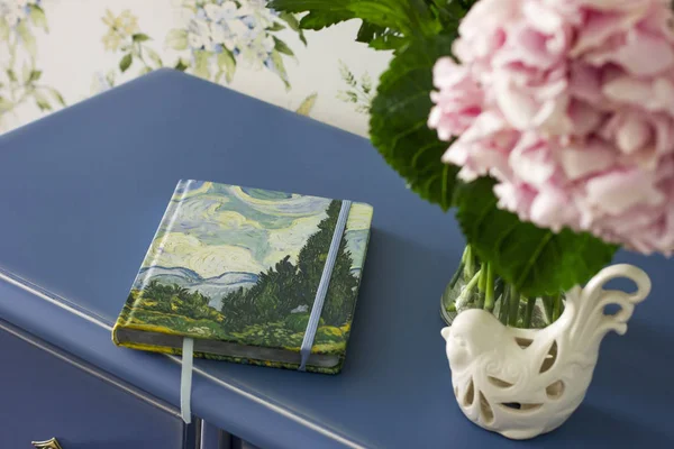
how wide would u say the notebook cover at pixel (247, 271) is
158 mm
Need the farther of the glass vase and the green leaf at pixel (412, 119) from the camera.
the glass vase
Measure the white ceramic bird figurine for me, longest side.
132 mm
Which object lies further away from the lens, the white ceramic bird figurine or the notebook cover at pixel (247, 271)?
the notebook cover
